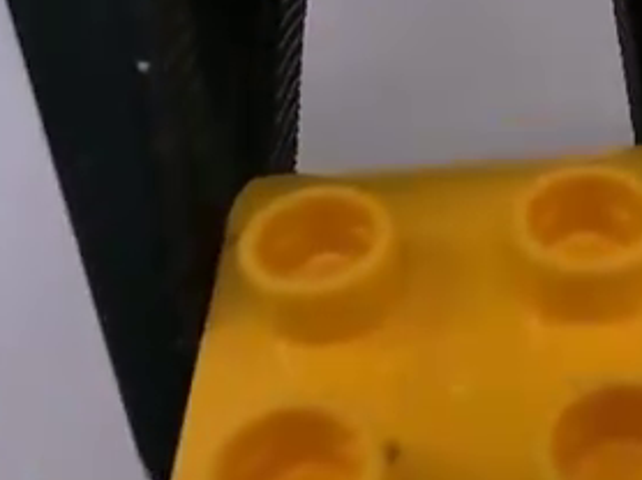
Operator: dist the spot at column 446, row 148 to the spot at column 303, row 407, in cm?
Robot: They're about 11.4 centimeters apart.
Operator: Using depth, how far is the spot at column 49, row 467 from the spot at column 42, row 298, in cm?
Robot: About 3.1 centimeters, straight-line.
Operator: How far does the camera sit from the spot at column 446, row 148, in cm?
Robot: 16.2 centimeters or so.
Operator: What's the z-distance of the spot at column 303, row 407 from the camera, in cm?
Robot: Roughly 5.4 centimeters from the viewpoint.
